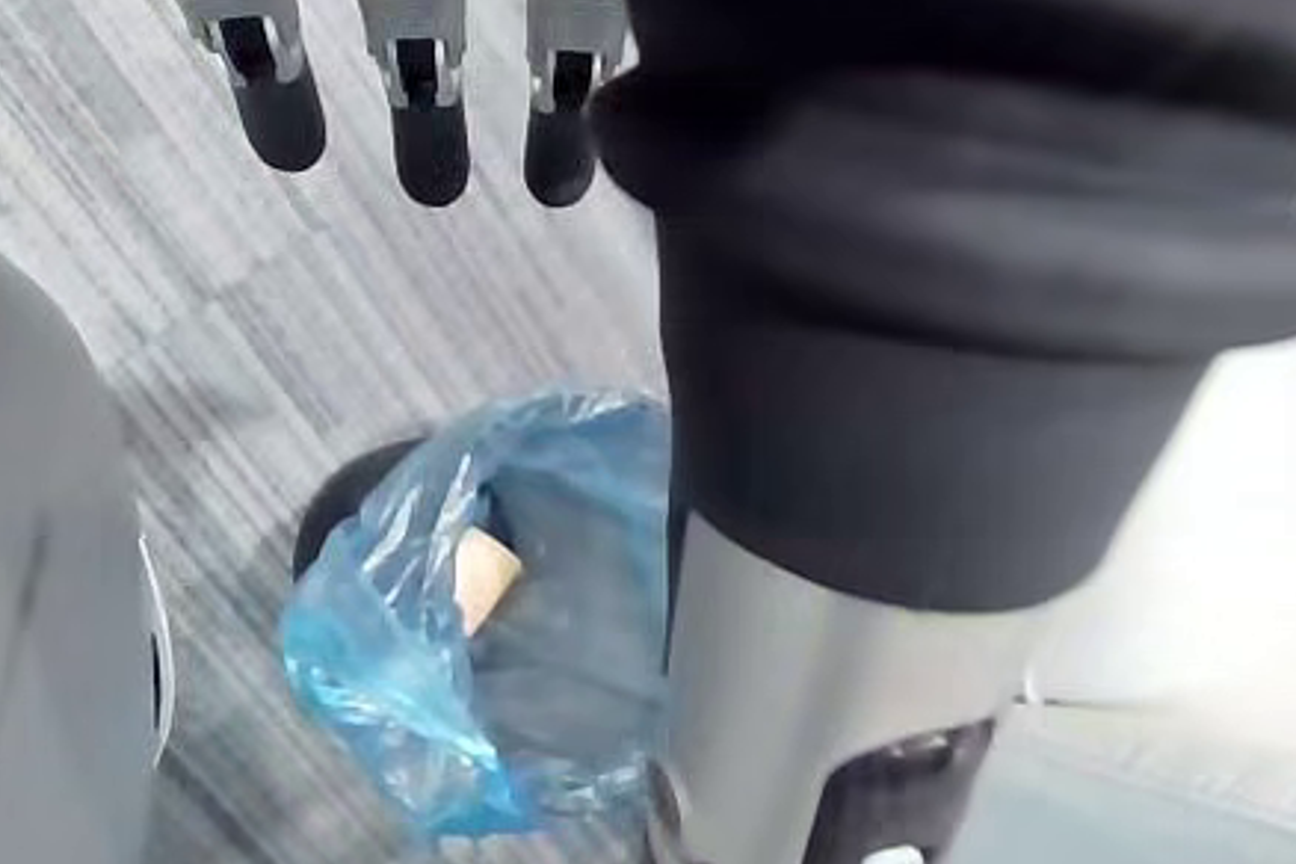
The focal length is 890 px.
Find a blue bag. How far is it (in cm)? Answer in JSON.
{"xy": [460, 714], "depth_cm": 36.9}
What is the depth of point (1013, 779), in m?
0.567
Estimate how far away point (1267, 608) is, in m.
0.520
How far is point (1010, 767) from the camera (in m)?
0.563
